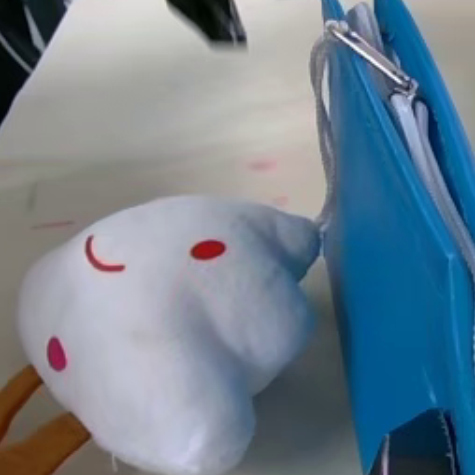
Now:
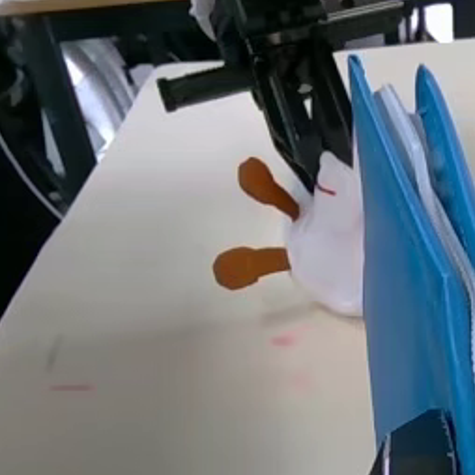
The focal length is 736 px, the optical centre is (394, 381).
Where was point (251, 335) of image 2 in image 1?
[230, 165]
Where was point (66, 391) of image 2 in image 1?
[47, 231]
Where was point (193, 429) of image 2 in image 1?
hidden
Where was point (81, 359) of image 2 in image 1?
[59, 201]
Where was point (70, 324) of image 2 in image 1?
[46, 170]
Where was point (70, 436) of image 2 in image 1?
hidden
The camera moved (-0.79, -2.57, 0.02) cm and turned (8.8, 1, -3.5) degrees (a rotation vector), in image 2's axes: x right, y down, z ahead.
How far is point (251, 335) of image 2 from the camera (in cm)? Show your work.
Same point in image 1: (230, 165)
Lens distortion: small
Corrected for the turn = (230, 165) rotated by (-8.8, -1, 3.5) degrees = (232, 273)
Shift in y = 273 - 335 = -62 px
Pixels from centre = 273 - 381 = -108 px
Depth = (focal length * move down - pixels from centre * move ahead) / shift = (736 * (-2.57) - (-108) * 0.02) / (-62) = (-1891.52 - (-2.16)) / (-62) = -1889.36 / (-62) = 30.5 cm
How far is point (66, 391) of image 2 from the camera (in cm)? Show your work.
Same point in image 1: (47, 231)
Lens distortion: small
Corrected for the turn = (47, 231) rotated by (-8.8, -1, 3.5) degrees = (45, 324)
Shift in y = 324 - 391 = -67 px
Pixels from centre = 324 - 381 = -57 px
Depth = (focal length * move down - pixels from centre * move ahead) / shift = (736 * (-2.57) - (-57) * 0.02) / (-67) = (-1891.52 - (-1.14)) / (-67) = -1890.38 / (-67) = 28.2 cm
